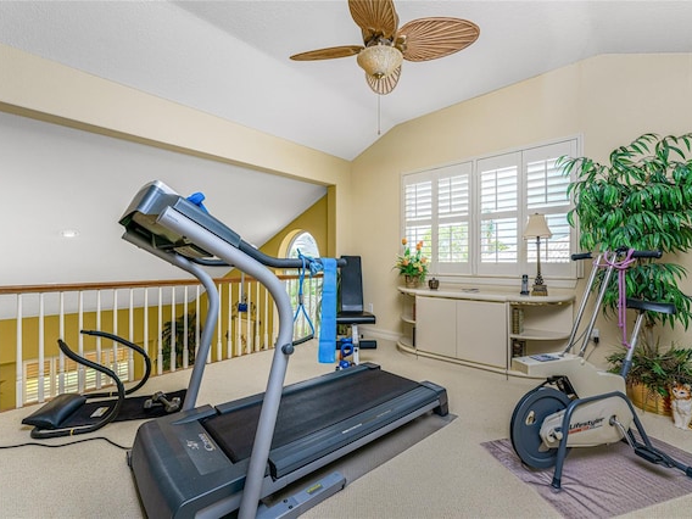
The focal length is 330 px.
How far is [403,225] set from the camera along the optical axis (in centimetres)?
438

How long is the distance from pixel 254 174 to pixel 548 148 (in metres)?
3.36

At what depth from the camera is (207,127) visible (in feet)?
11.0

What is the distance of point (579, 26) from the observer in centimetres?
250

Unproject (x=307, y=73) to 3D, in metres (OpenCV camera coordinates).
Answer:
(-0.37, -1.82, 3.24)

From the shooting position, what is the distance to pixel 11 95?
2.30 meters

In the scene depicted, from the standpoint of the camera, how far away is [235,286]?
599cm

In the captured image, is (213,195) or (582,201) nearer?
(582,201)

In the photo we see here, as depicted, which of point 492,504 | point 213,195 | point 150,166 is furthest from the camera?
point 213,195

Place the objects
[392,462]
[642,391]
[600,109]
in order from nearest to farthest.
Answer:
[392,462]
[642,391]
[600,109]

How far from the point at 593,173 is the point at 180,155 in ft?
12.7

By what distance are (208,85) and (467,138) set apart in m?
2.77

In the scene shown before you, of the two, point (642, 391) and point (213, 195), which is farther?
point (213, 195)

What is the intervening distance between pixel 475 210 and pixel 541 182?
2.30 feet

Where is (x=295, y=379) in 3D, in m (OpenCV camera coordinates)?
(-0.47, 1.13, 3.11)

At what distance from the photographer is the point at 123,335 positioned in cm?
636

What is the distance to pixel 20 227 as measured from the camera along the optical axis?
3511 millimetres

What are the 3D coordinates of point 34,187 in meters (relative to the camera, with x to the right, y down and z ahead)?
(-2.93, -0.69, 3.18)

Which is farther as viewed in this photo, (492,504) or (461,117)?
(461,117)

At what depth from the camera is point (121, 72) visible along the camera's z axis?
8.75 ft

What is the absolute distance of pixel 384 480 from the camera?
169 cm

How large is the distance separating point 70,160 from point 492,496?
4148mm

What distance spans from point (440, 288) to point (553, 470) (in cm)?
239
